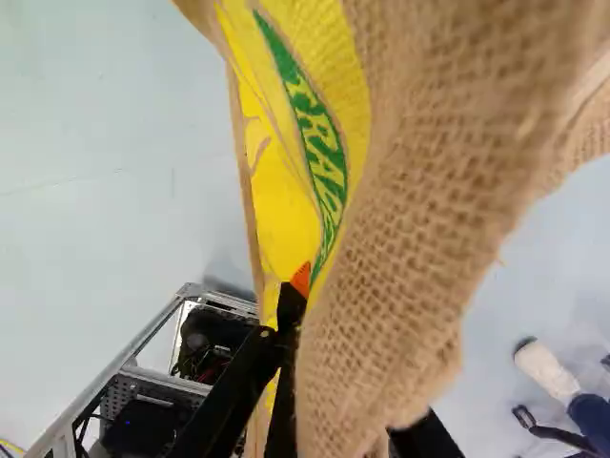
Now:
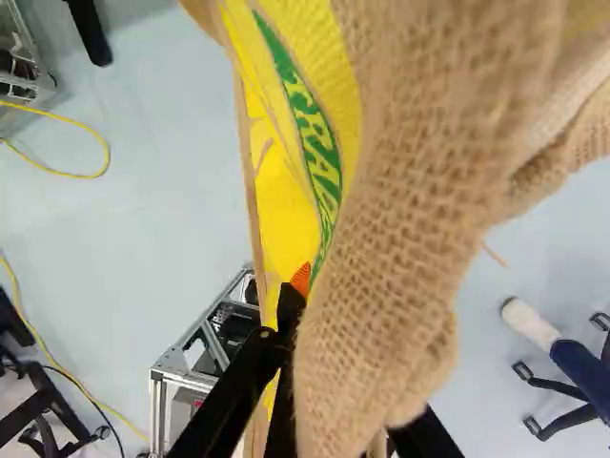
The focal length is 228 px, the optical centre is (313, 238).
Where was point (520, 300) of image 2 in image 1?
[539, 343]
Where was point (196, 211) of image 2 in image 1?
[110, 201]
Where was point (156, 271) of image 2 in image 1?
[53, 285]
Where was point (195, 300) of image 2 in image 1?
[113, 328]
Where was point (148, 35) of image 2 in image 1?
out of view
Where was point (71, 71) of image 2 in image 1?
out of view
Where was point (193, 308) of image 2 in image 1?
[111, 339]
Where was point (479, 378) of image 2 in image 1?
[475, 423]
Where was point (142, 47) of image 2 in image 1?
out of view
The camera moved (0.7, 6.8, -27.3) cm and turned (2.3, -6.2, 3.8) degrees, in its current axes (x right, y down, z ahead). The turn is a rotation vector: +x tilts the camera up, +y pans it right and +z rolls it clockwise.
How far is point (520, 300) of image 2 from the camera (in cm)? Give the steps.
Same point in image 1: (539, 343)
Lens distortion: too large to triangulate
Depth by eye: about 91.0 cm
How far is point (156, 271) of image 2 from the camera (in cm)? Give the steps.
Same point in image 1: (53, 285)
Lens distortion: too large to triangulate
Depth by eye: about 98.5 cm
